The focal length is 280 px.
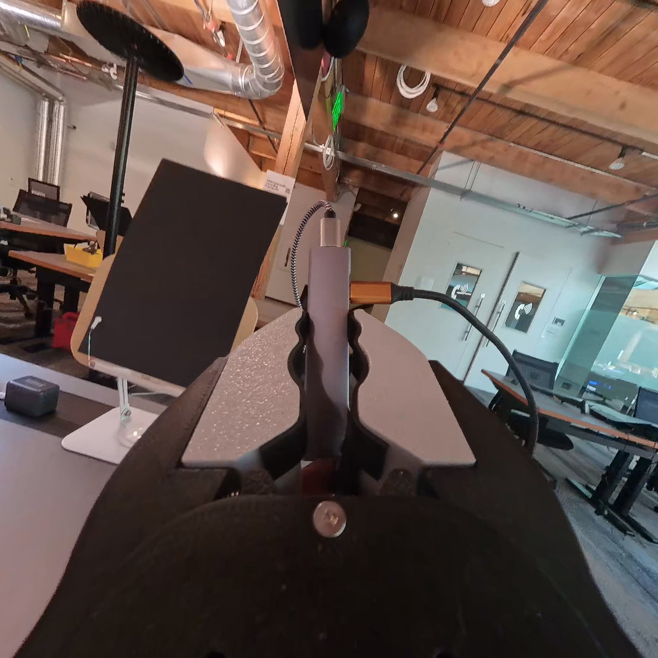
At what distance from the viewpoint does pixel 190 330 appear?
0.547 m

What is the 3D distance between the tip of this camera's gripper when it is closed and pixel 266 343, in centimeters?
5.1

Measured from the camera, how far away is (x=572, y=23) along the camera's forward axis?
81.93 inches

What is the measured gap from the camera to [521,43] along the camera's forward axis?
91.85 inches

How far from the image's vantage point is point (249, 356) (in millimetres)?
95

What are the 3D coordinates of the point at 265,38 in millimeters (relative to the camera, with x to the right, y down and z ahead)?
(-483, -2208, 2099)

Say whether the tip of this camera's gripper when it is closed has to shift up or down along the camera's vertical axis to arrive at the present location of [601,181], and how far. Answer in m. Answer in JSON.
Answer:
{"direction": "up", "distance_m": 1.951}

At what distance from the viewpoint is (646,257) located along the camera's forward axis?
383.7cm

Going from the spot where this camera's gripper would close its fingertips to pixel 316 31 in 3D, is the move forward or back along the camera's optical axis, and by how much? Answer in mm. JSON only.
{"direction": "forward", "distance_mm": 1883}

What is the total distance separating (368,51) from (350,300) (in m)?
3.409

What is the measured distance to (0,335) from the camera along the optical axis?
6.798 feet

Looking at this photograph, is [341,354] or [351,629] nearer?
[351,629]

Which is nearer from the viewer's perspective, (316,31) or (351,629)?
(351,629)

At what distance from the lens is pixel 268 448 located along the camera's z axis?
0.218 feet

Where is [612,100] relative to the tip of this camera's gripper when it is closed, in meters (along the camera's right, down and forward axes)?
(2.476, -1.987, 2.263)

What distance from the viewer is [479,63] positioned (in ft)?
7.886

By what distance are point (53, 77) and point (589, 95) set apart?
7.024 meters

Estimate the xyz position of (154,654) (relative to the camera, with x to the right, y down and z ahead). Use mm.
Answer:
(-23, 43, 36)

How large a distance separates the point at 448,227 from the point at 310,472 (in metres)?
5.050

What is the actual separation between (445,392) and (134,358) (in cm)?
62.1

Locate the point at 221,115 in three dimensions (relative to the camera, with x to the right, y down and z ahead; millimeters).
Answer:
(-1653, -3299, 4262)

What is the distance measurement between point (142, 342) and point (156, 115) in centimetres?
559.8

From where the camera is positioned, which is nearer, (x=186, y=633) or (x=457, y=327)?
(x=186, y=633)

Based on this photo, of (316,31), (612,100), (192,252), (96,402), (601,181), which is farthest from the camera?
(601,181)

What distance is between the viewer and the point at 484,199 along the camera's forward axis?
13.329ft

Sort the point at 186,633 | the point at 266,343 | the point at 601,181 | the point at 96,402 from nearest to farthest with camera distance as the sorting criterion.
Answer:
the point at 186,633 → the point at 266,343 → the point at 96,402 → the point at 601,181

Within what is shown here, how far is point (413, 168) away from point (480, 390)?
4068mm
